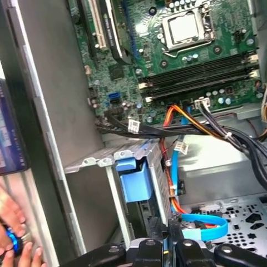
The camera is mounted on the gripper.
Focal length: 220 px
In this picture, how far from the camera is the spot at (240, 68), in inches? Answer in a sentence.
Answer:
The spot at (240, 68) is at a depth of 11.2 in.
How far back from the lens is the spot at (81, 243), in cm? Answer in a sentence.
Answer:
Looking through the camera, the spot at (81, 243) is about 20.7 cm away.
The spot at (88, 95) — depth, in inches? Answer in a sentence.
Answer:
The spot at (88, 95) is at a depth of 13.3 in.
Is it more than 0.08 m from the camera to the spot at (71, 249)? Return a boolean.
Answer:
true
